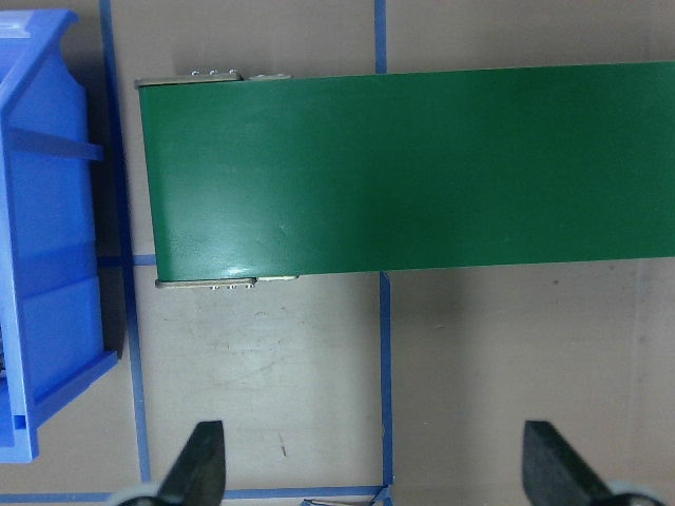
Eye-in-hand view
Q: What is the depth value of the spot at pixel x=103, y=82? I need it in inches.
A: 17.1
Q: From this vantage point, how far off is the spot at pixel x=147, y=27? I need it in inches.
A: 16.8
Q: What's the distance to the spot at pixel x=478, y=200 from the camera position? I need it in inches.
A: 15.0
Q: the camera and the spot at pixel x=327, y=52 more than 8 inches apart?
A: Yes.
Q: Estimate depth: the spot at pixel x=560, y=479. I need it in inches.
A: 4.7
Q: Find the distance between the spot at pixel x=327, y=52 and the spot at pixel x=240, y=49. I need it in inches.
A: 3.0
